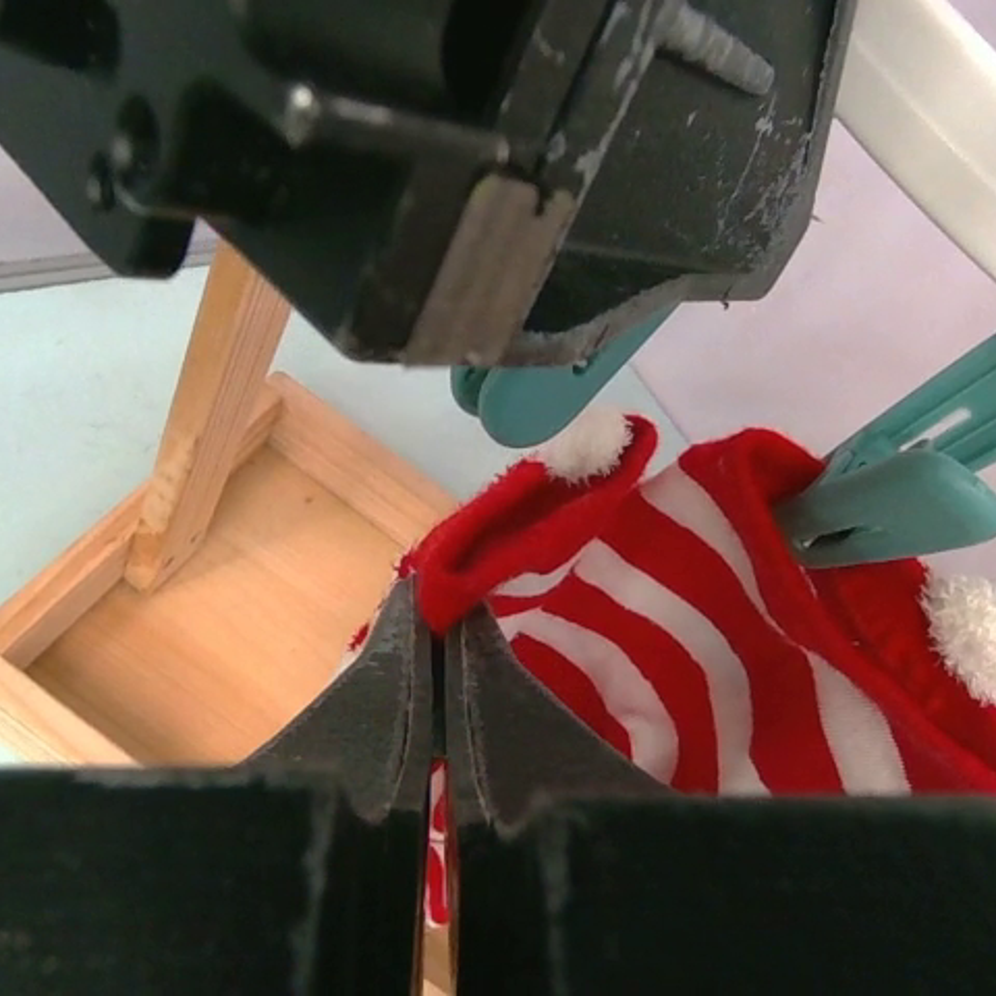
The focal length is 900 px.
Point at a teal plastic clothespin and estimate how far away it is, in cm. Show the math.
Pixel: (901, 503)
Opposite edges: (900, 403), (995, 534)
Size in pixels = √((995 − 900)² + (534 − 403)²) = 162 px
Real size ≈ 2.2 cm
Depth = focal length × real size / size in pixels = 900 × 2.2 / 162 = 12.2 cm
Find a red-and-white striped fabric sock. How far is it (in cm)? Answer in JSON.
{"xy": [772, 679], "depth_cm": 15.8}
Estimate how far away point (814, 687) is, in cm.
15.3
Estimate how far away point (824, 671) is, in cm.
15.1
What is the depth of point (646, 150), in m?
0.08
